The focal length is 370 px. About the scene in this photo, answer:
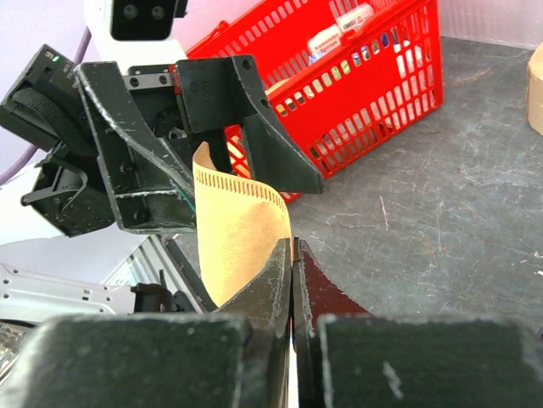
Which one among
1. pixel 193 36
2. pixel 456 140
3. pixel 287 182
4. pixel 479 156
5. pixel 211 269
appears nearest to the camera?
pixel 211 269

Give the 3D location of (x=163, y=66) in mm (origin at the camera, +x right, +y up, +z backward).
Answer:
(-74, 94, -256)

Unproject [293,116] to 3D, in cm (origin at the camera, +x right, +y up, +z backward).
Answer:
(3.4, 13.1, -54.5)

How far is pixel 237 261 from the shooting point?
0.163 metres

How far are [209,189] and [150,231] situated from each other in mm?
91

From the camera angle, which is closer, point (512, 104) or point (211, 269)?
point (211, 269)

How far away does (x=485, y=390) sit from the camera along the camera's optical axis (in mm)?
29

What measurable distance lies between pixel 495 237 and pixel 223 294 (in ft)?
1.453

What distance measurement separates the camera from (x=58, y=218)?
35.0cm

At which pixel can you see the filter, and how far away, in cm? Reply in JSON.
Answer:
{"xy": [239, 224], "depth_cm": 15.5}

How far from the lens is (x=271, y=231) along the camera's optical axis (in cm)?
15.2

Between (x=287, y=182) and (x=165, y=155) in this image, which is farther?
(x=287, y=182)

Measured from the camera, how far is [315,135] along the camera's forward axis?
0.589 meters

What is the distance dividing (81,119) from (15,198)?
11.7 cm

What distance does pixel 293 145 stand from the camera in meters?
0.247

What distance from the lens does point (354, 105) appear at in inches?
22.30

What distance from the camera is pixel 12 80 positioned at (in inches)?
24.60

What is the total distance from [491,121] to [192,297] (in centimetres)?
61.6
